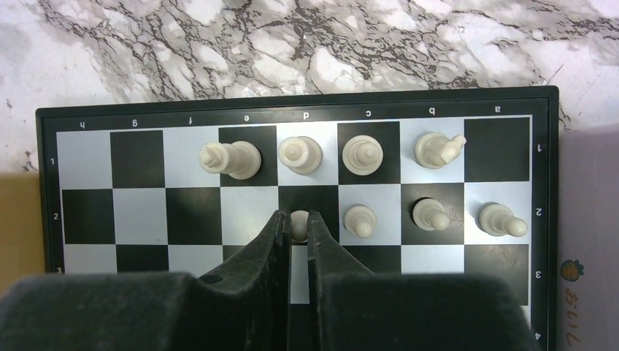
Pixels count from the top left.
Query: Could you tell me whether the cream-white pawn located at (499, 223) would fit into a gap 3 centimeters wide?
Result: yes
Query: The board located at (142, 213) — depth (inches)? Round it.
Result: 7 inches
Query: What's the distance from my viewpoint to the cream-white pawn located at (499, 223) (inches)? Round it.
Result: 6 inches
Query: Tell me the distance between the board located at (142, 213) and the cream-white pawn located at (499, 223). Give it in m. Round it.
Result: 0.18 meters
